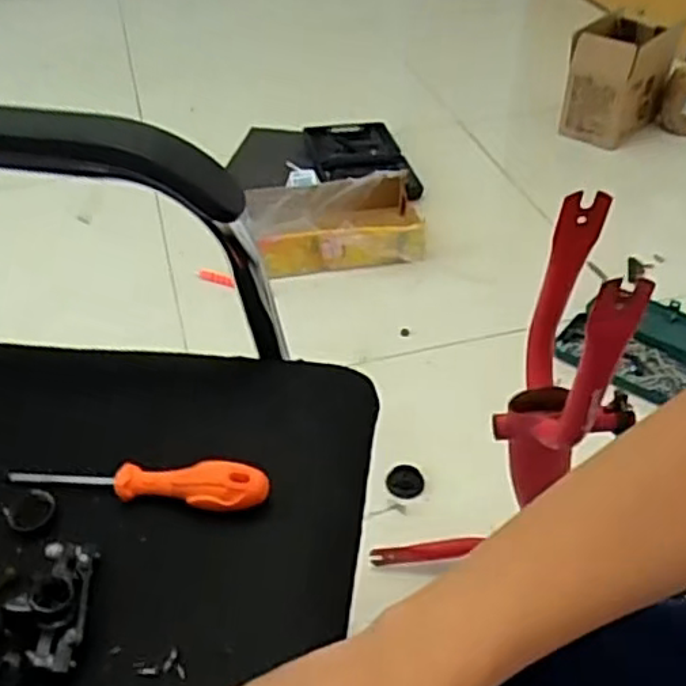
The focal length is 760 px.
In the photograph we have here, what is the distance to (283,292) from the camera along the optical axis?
1.370 metres

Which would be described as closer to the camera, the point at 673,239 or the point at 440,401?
the point at 440,401

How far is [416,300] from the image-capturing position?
1447 mm

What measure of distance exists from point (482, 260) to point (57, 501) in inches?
47.46

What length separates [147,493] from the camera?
21.04 inches

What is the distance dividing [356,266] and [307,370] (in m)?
0.867

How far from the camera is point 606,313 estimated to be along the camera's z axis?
0.540 meters

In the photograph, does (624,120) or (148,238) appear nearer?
(148,238)

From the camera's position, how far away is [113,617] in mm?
474

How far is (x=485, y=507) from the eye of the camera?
42.74 inches

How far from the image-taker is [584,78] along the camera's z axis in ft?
5.883

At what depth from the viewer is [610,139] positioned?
5.854ft

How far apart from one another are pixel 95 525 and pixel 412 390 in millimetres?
819

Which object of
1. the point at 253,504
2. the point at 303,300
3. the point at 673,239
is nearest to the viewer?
the point at 253,504

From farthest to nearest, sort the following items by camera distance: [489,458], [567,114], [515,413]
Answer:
[567,114] > [489,458] > [515,413]

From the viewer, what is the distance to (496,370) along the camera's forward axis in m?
1.317

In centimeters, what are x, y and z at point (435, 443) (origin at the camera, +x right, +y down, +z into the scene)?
(15.0, 16.3, 124.7)

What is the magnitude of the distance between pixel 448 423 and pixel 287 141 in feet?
2.817

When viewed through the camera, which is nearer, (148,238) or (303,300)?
(303,300)

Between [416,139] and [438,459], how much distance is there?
0.756m

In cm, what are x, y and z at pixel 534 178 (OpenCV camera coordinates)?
(42.6, -36.6, 169.4)

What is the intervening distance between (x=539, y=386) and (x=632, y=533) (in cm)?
41.5

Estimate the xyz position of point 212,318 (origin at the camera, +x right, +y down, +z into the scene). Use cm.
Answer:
(-28.5, -5.4, 166.6)
